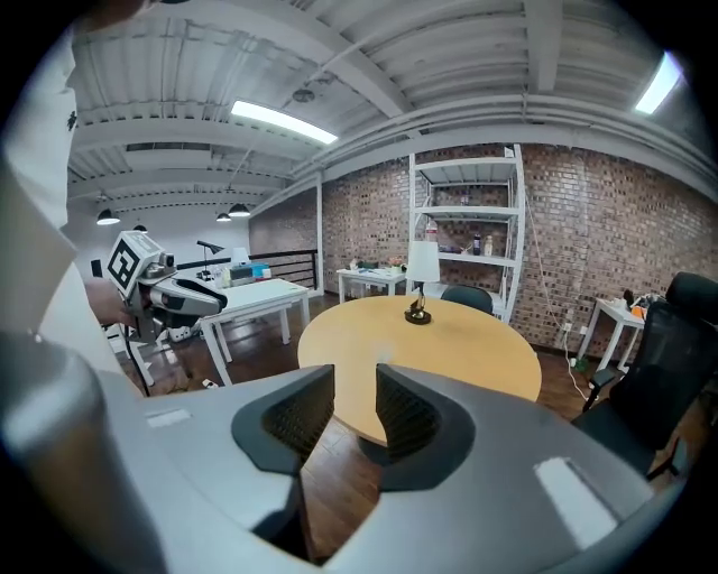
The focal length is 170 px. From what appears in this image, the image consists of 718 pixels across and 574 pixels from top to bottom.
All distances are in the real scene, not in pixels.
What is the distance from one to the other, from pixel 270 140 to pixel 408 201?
245.7cm

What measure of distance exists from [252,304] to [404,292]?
6.497 ft

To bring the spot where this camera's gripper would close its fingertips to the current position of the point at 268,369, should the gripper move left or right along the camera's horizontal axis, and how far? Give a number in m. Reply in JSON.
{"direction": "left", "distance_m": 0.849}

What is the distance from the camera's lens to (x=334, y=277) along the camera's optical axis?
11.053 feet

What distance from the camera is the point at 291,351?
170.0cm

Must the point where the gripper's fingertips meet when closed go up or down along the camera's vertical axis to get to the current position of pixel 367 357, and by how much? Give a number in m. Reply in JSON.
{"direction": "down", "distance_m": 0.194}

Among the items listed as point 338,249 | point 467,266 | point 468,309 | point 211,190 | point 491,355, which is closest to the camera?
point 491,355

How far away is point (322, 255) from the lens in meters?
3.474

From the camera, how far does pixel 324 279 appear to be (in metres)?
3.590

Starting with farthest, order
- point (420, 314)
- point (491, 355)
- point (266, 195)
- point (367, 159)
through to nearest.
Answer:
1. point (266, 195)
2. point (367, 159)
3. point (420, 314)
4. point (491, 355)

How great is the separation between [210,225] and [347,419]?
6939mm

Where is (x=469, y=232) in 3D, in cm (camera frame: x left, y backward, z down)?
(-129.4, -173.6, -60.4)

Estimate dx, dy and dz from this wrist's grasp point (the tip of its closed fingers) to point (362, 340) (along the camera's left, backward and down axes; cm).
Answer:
(-2.3, -54.0, 16.8)

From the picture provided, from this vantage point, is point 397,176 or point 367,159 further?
point 367,159

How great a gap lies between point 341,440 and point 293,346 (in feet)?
3.853

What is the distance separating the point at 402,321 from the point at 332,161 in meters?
3.214

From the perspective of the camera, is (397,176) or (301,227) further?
(301,227)

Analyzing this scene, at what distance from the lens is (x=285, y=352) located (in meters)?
1.680

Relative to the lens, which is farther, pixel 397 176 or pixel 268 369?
pixel 397 176

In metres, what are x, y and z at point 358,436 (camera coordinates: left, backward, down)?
(0.003, -0.855, 0.964)

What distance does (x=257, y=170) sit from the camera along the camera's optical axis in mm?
3058

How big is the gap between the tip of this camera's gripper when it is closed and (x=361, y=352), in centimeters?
50.0

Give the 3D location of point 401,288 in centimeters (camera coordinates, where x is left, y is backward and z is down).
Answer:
(-62.4, -246.3, 6.8)

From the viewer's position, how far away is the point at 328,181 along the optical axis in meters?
2.995

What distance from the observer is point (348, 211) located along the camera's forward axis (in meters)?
2.832

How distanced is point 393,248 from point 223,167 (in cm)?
406.9

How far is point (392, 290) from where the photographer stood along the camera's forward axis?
1766 mm
